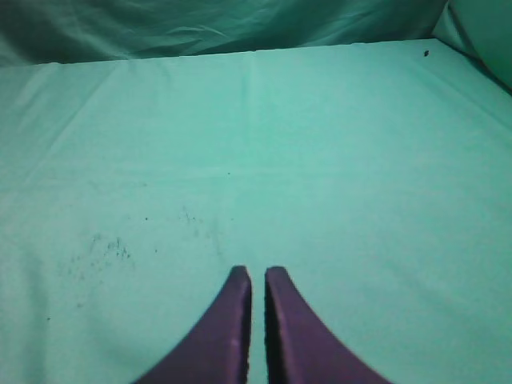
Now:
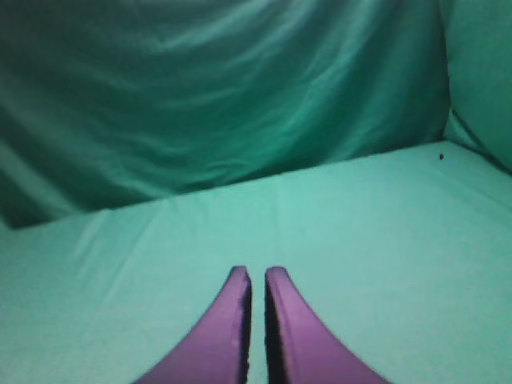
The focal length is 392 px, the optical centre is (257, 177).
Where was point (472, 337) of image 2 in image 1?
[423, 225]
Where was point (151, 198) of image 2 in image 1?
[108, 56]
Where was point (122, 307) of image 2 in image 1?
[68, 163]
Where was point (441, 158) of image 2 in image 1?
[425, 54]
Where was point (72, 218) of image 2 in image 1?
[15, 68]
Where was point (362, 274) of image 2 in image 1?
[326, 159]
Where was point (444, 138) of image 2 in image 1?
[432, 35]
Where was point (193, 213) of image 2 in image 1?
[153, 79]
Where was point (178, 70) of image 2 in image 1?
out of view
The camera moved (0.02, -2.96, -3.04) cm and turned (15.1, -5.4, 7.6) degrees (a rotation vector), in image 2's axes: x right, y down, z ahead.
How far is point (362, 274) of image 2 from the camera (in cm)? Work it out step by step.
Same point in image 1: (326, 159)
Lens distortion: small
Without the rotation = (326, 159) rotated by (-15.1, 5.4, -7.6) degrees = (371, 252)
Disparity in y = 252 - 274 = -22 px
Pixels from centre = 252 - 177 = 75 px
Depth = (focal length * move down - pixels from centre * move ahead) / disparity = (392 * (-2.96) - 75 * (-3.04)) / (-22) = (-1160.32 - (-228)) / (-22) = -932.32 / (-22) = 42.4 cm
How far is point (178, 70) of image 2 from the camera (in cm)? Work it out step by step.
Same point in image 1: out of view, so can't triangulate
Depth: about 68.4 cm
